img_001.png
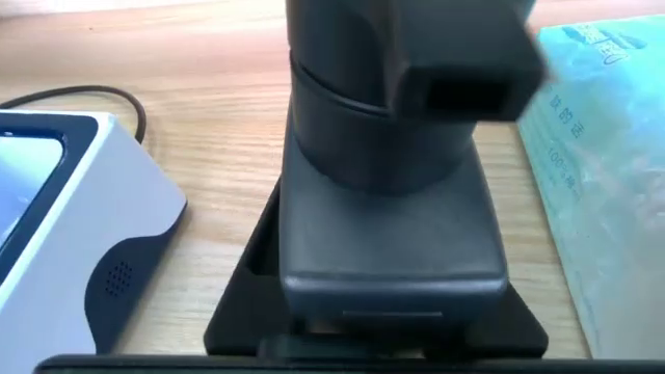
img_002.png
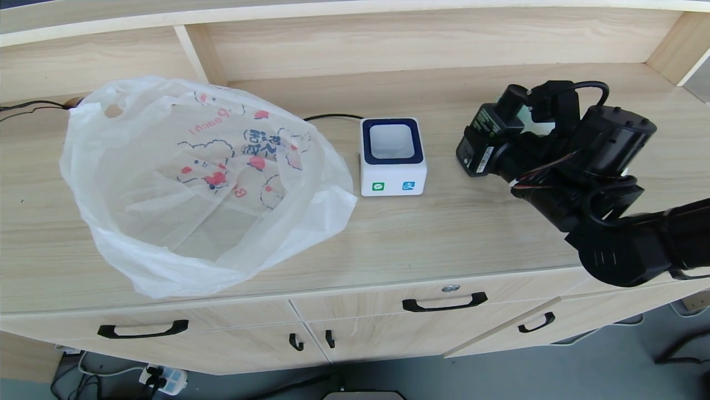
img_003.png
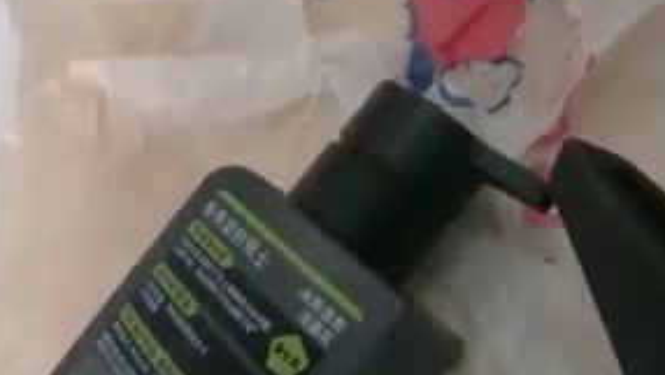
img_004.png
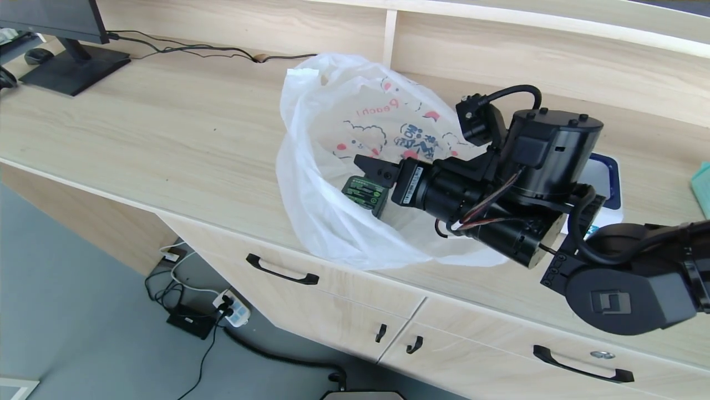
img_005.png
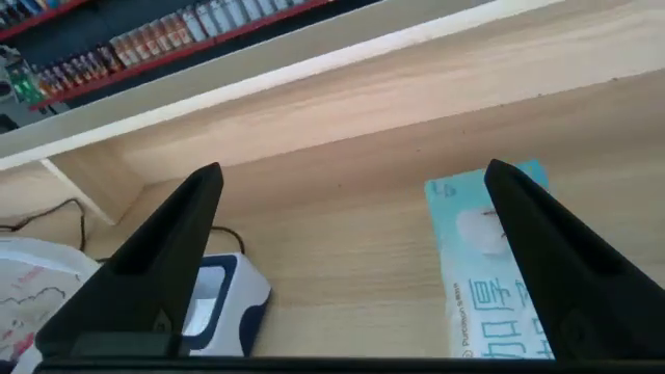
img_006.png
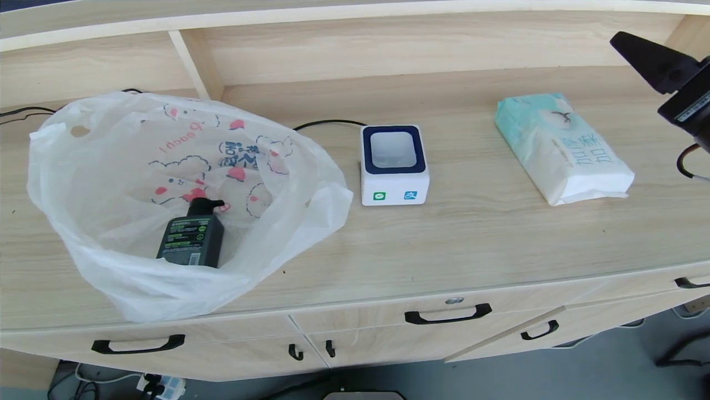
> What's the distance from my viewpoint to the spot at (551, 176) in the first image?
about 15.4cm
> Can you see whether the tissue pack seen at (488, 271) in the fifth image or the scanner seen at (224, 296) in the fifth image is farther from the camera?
the scanner
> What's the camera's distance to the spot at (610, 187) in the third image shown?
about 11.5cm
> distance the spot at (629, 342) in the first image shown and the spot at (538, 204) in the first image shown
about 7.0cm
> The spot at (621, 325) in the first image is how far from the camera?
about 11.2cm
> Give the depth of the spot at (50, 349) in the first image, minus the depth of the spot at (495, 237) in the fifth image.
-14.2cm
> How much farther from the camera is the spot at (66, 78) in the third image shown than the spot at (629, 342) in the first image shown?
18.8cm
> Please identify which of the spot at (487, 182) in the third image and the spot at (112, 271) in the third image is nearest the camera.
the spot at (487, 182) in the third image
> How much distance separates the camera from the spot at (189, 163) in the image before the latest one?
about 60.8cm
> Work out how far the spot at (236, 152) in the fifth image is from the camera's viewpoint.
about 57.4cm
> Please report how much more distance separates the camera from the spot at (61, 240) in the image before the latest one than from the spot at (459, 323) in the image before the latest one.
about 41.7cm
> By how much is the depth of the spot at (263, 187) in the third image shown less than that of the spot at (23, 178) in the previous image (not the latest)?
50.1cm
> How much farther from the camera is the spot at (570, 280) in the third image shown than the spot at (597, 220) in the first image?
5.3cm
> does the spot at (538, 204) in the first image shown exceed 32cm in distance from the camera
no
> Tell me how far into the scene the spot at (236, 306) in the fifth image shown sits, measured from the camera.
about 31.8cm
